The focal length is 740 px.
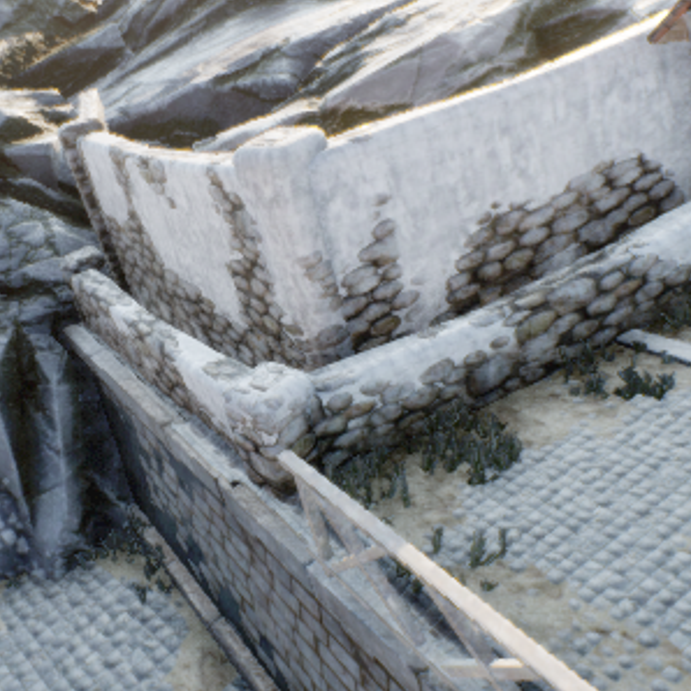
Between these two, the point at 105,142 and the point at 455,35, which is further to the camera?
the point at 455,35

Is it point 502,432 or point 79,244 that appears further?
point 79,244

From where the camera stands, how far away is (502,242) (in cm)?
820

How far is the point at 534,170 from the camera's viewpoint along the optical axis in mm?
8056

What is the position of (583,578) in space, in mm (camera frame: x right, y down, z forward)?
(1702, 1720, 6194)

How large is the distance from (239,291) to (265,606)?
361 centimetres

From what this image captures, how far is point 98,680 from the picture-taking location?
10096 mm

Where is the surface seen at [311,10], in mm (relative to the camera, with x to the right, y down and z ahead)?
(-840, -7841, 16933)

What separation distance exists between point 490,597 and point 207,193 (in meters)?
4.73

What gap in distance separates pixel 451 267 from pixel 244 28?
1241 centimetres

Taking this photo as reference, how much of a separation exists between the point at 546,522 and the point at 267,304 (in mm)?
3362

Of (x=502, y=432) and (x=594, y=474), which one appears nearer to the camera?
(x=594, y=474)

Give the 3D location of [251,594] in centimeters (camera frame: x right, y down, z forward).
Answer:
(-118, 292, 897)

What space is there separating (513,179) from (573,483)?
3.04 m

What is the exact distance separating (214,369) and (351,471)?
185cm

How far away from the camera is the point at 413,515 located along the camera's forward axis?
23.1 ft

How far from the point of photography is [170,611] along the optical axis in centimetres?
1095

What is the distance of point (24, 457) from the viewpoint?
475 inches

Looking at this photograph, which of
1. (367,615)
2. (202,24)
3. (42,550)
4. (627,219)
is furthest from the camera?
(202,24)

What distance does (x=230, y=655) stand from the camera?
9.72 meters

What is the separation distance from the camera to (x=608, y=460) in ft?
23.7

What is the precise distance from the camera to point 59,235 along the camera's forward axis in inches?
508

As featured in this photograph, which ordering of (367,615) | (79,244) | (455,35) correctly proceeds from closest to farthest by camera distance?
(367,615), (455,35), (79,244)
